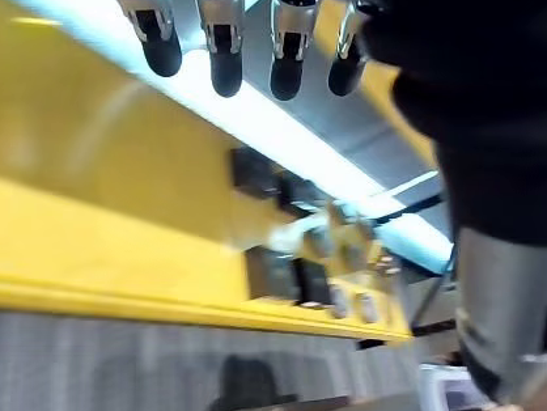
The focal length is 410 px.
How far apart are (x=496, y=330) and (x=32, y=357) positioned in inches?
27.11

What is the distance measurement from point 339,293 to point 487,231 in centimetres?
91.1

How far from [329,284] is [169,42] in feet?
2.62

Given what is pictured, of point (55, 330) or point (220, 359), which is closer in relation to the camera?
point (55, 330)

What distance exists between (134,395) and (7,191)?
1.480 ft

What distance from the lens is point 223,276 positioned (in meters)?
0.77

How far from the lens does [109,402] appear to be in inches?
28.22

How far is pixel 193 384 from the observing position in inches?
34.29

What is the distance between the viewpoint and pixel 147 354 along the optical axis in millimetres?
812

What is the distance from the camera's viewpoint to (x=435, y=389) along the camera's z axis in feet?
1.94

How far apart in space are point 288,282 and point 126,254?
35.2cm

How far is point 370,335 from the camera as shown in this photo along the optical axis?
112.3 centimetres

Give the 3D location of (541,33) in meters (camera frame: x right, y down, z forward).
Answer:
(0.055, -0.036, 0.084)

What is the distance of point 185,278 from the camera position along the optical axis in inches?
27.50

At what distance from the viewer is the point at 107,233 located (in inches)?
23.77

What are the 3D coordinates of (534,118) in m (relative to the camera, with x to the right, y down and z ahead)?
(0.062, -0.021, 0.097)

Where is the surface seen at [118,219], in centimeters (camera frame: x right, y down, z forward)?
(-23.8, 2.1, 62.8)

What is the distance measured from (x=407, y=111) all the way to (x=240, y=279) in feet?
2.33

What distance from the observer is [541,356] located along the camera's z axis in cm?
18.5
